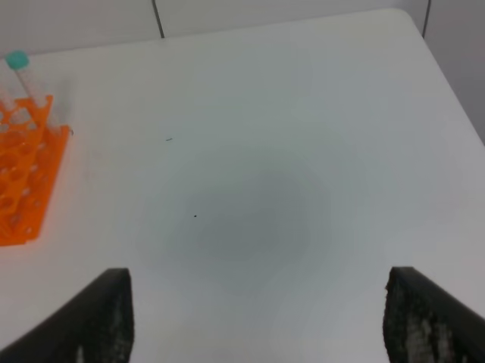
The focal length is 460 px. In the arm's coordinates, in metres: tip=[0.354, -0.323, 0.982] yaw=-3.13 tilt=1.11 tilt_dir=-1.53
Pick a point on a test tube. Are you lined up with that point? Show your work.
Test tube: pixel (17, 60)
Spot straight below the gripper: below the image
Gap right in the image ≈ -0.239 m
Gap up in the image ≈ 0.348 m
Image right, in the arm's axes = (cos(yaw), sin(yaw)) = (cos(-3.13), sin(-3.13)) = (-1.000, -0.012)
Image up, in the arm's axes = (-sin(yaw), cos(yaw)) = (0.012, -1.000)
Move = gap right × image right + gap up × image up = -0.239 × (-1.000, -0.012) + 0.348 × (0.012, -1.000) = (0.243, -0.345) m
New position = tip + move = (0.354, -0.323) + (0.243, -0.345) = (0.597, -0.668) m
Distance to move = √(0.243² + (-0.345)²) = 0.422 m
Lined up (within 0.02 m)? 0.422 ≥ 0.02, so no
